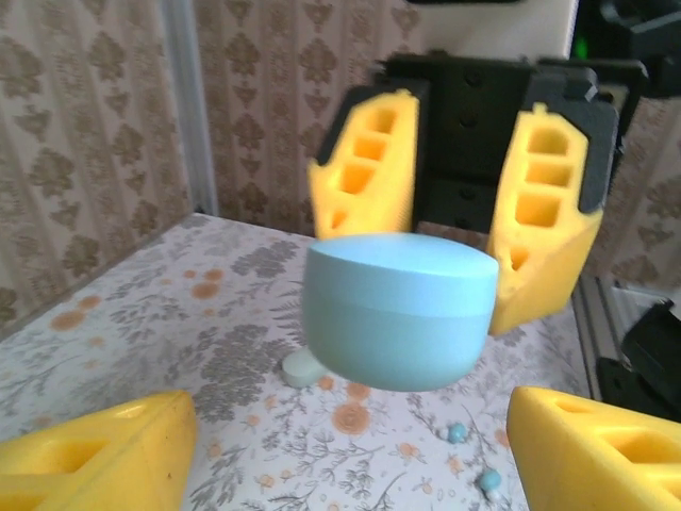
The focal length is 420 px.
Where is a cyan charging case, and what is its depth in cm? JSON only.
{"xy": [401, 309], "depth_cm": 7.0}
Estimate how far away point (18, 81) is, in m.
0.514
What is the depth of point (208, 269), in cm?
67.0
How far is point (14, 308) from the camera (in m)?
0.567
